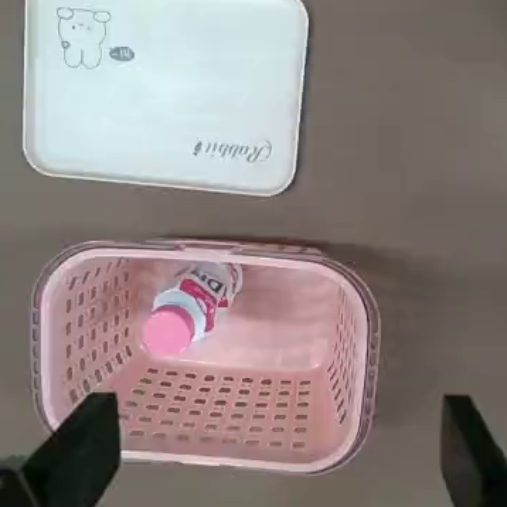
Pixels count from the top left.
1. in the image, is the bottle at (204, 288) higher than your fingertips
yes
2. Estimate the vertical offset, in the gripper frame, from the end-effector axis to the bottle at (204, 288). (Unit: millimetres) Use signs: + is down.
51
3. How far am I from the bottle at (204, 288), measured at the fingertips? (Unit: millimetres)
356
